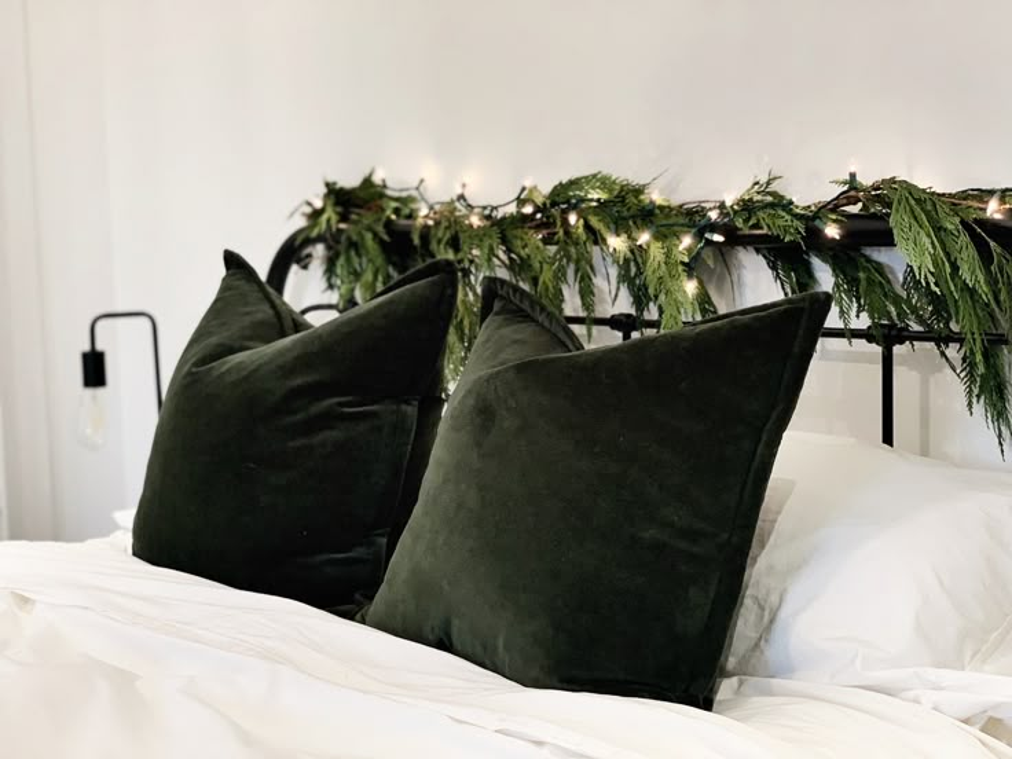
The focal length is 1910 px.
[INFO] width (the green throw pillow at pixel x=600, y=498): 0.44 m
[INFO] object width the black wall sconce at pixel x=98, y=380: 0.18 m
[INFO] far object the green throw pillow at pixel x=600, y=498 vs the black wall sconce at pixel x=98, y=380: the black wall sconce
